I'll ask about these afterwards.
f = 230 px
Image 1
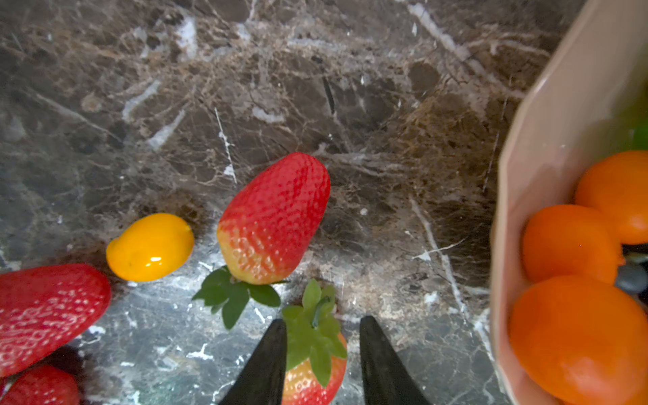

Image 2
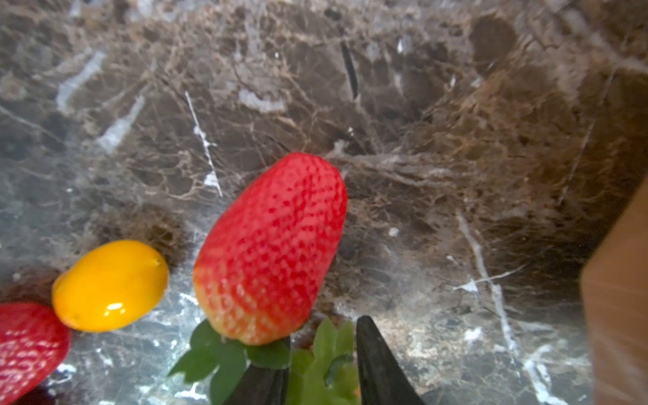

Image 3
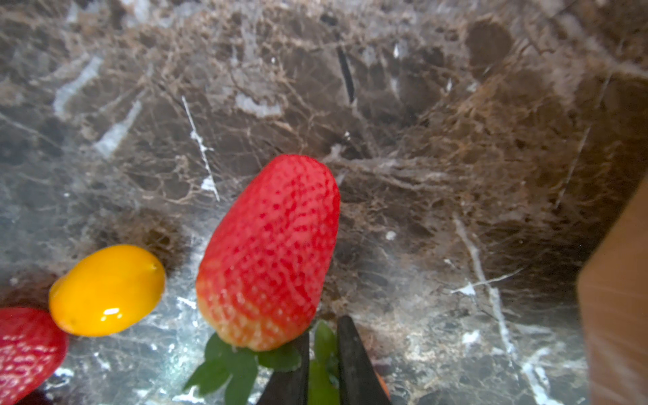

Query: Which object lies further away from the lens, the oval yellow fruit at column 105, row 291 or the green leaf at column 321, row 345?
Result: the green leaf
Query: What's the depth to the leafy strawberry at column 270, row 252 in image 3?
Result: 0.06 m
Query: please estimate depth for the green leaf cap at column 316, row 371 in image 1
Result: 0.11 m
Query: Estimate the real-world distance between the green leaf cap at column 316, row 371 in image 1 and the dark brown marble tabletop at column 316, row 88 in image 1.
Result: 0.13 m
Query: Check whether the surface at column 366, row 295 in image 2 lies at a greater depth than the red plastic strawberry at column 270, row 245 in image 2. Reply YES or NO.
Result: YES
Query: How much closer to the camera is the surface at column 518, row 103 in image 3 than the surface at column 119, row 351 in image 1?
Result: 0.05 m
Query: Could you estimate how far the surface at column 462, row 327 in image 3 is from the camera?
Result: 0.11 m
